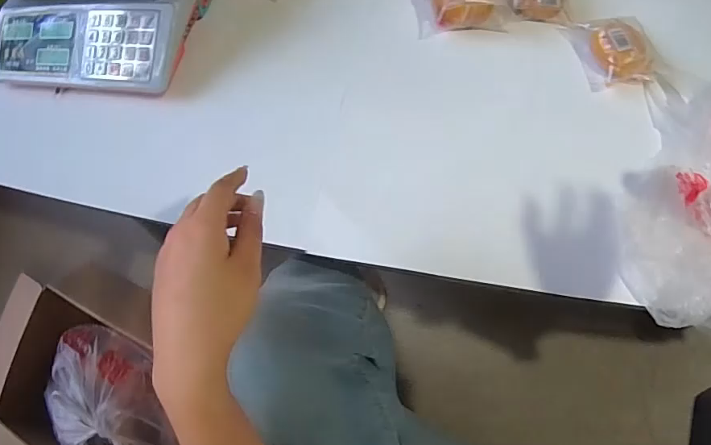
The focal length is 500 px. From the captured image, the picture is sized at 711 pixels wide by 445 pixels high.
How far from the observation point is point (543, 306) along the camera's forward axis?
0.919 meters

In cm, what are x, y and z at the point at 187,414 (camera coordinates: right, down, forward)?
(-10.3, 11.0, 26.5)

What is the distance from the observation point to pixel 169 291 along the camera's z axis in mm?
279

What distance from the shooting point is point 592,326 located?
90.1 cm

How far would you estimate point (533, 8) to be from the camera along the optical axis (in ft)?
1.919

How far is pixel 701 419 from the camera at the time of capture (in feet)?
0.974

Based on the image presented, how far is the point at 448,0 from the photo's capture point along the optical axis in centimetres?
56.4

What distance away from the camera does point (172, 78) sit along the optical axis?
0.567 meters

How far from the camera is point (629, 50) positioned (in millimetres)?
535

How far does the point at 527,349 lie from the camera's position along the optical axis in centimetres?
88.0

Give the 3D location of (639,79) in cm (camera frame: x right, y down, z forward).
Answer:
(37.8, -20.0, 57.4)
